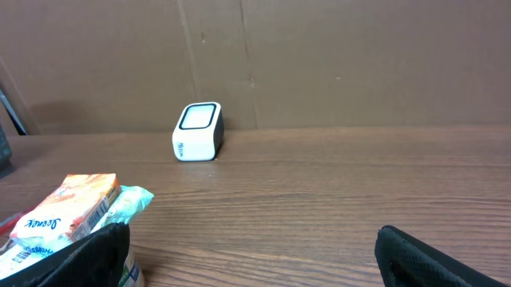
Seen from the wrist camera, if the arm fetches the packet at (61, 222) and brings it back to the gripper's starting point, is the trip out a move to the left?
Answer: yes
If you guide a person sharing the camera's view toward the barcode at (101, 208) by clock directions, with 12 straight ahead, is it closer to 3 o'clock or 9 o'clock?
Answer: 9 o'clock
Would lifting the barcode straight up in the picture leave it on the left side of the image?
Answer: yes
